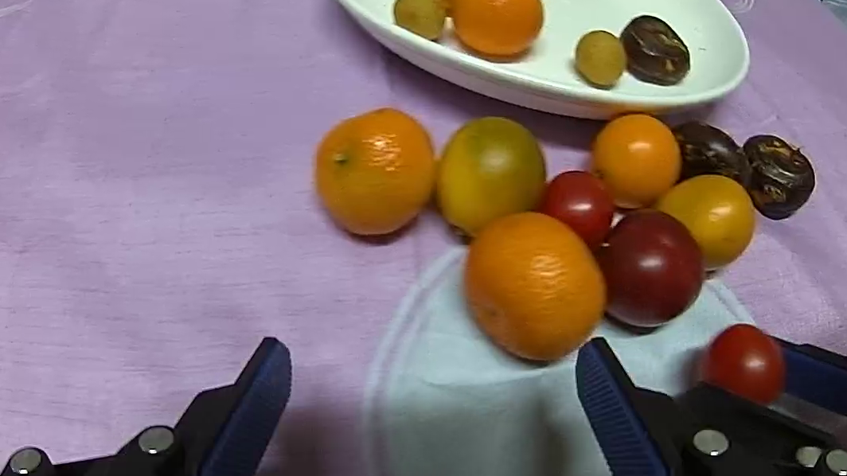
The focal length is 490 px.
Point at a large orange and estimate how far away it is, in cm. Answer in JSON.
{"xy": [535, 282], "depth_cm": 12.7}
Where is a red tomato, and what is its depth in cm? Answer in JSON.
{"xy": [743, 362], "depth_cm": 12.1}
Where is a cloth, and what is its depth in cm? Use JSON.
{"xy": [71, 222], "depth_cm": 15.9}
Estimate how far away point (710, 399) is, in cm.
12.1
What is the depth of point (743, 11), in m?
0.323
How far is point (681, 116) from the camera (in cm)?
23.2
